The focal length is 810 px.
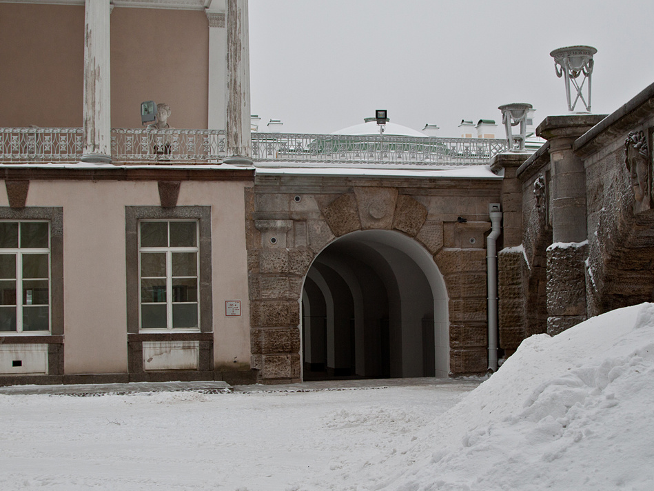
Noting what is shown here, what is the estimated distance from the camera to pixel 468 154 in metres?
14.7

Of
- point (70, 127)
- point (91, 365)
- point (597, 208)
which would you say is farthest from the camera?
point (70, 127)

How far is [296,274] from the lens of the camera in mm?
13421

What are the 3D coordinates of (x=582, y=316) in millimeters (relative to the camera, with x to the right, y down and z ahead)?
(3229, 901, 10079)

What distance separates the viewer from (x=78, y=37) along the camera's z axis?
1606 centimetres

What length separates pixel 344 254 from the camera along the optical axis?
2053cm

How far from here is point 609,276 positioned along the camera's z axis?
9253 mm

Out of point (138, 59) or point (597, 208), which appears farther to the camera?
point (138, 59)

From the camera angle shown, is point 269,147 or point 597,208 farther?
point 269,147

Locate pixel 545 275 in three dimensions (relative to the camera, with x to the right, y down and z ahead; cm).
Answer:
(343, 47, 1256)

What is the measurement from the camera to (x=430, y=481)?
389 cm

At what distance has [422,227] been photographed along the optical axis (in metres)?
13.9

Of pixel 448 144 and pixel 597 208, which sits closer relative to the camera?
pixel 597 208

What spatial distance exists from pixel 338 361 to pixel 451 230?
938 centimetres

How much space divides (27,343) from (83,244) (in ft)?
5.81

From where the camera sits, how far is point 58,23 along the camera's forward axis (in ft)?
52.5

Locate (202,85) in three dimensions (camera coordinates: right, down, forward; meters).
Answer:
(-2.52, -3.26, 16.63)

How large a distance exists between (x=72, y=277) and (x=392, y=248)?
6.61m

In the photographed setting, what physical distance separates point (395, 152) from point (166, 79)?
5.18 meters

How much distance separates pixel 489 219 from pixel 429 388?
3.63 metres

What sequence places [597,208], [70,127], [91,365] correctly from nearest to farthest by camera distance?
[597,208] → [91,365] → [70,127]

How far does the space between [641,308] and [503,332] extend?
9193 mm

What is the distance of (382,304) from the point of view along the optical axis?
19.6m
